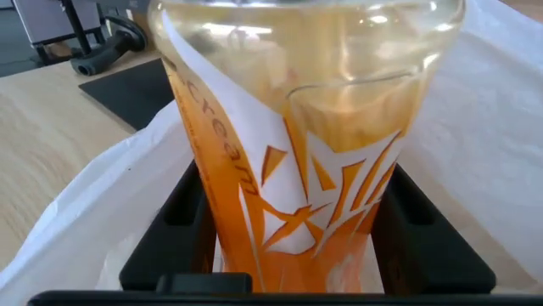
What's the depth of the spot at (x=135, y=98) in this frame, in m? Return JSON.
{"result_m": 0.338}
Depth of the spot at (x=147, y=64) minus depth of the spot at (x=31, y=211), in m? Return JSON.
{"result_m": 0.217}
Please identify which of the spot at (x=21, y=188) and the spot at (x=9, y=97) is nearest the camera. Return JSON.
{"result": "spot at (x=21, y=188)"}
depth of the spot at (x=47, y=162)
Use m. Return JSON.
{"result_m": 0.260}
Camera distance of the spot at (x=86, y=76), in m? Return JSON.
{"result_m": 0.438}
